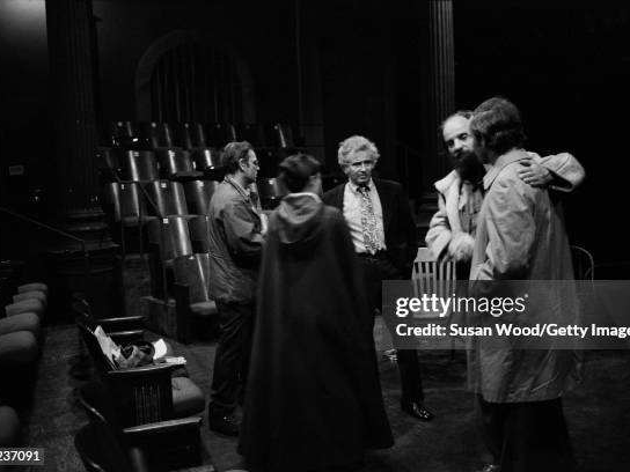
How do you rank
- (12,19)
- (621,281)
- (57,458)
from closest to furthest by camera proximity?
(57,458)
(621,281)
(12,19)

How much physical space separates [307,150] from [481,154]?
7345 mm

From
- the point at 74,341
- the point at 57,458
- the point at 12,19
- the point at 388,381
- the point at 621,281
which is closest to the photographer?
the point at 57,458

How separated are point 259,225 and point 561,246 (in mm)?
1483

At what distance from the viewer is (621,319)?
496 centimetres

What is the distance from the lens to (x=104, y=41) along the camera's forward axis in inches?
362

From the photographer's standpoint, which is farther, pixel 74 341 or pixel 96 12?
pixel 96 12

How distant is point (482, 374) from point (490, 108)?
790 millimetres

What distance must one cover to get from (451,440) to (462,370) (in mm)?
1049

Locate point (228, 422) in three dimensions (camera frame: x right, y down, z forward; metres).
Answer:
(-0.38, 0.83, 2.98)

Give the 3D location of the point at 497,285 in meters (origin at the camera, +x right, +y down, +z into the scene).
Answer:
(0.52, 0.14, 1.93)

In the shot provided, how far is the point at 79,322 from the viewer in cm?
265

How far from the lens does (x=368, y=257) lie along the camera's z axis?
308cm

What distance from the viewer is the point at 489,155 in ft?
6.58

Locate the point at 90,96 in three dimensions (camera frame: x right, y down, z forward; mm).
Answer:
(-1800, -1121, 5412)

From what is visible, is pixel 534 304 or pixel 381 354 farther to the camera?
pixel 381 354

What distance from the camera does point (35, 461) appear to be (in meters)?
2.07

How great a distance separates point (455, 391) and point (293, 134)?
648cm

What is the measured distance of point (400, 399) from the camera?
3.43 meters

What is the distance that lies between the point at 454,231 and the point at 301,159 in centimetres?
59

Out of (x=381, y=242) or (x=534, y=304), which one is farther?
(x=381, y=242)

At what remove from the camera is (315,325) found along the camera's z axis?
6.74ft

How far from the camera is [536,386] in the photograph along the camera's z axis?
1962 mm
